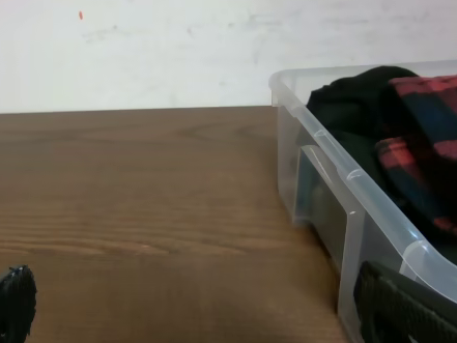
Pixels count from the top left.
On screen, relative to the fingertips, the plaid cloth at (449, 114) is higher.
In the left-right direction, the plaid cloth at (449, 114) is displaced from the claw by 17.8 centimetres right.
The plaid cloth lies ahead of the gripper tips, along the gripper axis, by 14.7 centimetres.
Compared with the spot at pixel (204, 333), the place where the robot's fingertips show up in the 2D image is higher.
